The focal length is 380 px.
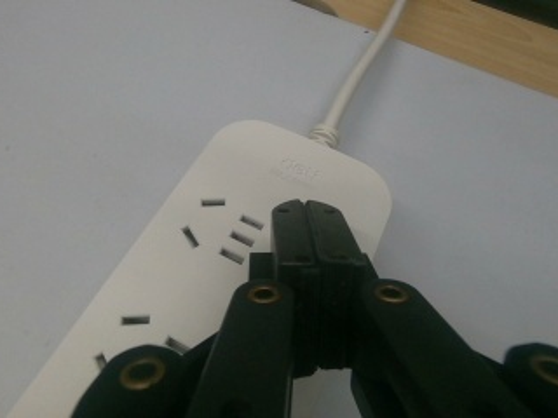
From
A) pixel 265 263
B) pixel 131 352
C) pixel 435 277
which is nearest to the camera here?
pixel 131 352

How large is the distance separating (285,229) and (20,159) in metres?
0.135

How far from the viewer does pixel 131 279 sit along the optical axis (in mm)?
106

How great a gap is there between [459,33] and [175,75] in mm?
189

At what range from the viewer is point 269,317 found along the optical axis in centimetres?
6.5

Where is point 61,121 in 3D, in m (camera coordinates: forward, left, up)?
(0.169, 0.100, 0.041)

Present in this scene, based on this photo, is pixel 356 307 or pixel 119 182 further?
pixel 119 182

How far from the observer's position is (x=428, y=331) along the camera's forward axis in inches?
2.44

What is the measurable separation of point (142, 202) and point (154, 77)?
0.072 m

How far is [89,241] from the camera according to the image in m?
0.144

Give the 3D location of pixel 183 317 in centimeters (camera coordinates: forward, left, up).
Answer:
(10.2, 2.6, -3.0)

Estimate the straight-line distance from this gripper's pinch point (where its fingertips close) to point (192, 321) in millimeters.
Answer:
38

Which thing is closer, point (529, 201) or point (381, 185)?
point (381, 185)

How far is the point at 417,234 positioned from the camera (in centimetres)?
16.1

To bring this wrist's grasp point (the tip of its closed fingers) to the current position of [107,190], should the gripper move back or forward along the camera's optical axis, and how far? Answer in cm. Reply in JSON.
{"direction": "forward", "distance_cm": 4.2}

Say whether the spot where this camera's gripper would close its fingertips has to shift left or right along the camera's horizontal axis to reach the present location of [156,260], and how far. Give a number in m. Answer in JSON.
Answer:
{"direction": "left", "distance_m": 0.039}

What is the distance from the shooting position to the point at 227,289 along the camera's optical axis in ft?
0.351

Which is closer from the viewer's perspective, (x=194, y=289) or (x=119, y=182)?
(x=194, y=289)

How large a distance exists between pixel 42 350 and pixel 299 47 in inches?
7.22

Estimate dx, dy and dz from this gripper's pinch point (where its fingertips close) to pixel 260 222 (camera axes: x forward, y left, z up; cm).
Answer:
(0.6, 0.9, 0.2)

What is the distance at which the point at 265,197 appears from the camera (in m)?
0.124

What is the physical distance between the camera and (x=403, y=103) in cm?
19.5

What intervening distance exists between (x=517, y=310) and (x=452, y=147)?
0.256ft

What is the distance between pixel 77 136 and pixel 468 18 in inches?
10.16

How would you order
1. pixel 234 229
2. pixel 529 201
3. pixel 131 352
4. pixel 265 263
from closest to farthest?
1. pixel 131 352
2. pixel 265 263
3. pixel 234 229
4. pixel 529 201

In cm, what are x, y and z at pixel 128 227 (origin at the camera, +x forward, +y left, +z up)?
(14.8, 6.0, -0.7)

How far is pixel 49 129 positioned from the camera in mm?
166
